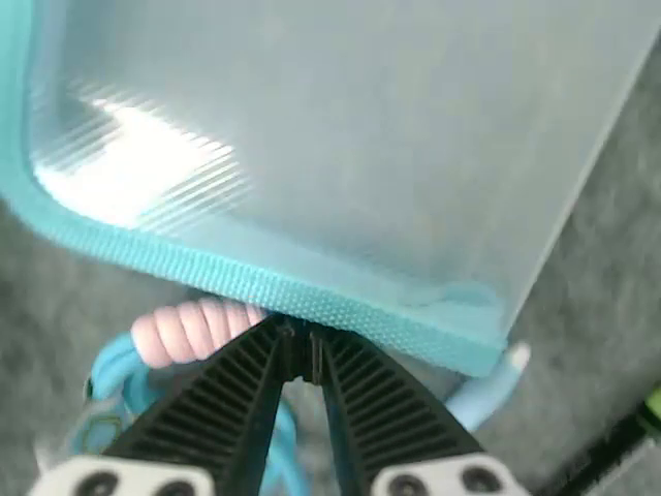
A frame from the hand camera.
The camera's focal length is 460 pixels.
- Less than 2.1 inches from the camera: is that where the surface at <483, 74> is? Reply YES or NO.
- NO
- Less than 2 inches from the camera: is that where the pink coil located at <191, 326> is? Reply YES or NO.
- NO
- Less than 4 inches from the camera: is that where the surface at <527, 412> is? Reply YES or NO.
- NO
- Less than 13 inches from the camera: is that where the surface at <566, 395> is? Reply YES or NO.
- YES
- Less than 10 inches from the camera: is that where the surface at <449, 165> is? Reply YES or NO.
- YES
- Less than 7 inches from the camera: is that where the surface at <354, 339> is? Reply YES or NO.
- YES
